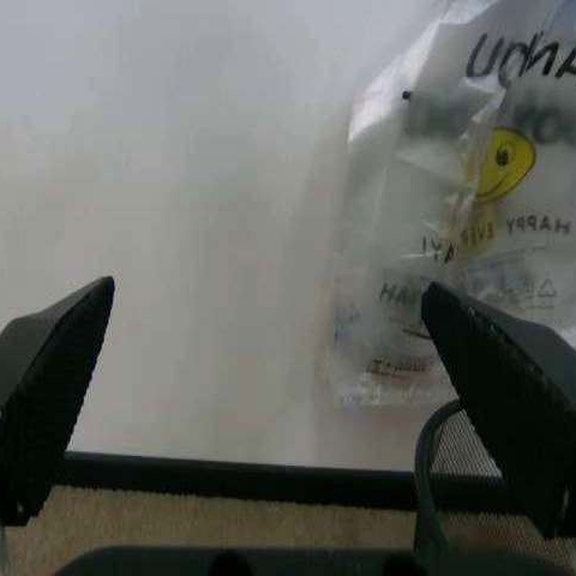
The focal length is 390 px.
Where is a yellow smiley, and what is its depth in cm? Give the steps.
Pixel: (510, 156)
Edges: (485, 163), (525, 174)
Size in the image = √((525 - 485)² + (174 - 163)²) = 41 px
Physical size ≈ 4.7 cm
Distance from the camera = focal length × physical size / size in the image = 390 × 4.7 / 41 = 44.7 cm
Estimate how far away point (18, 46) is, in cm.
43.1
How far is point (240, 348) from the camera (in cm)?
53.7
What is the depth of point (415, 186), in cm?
42.1
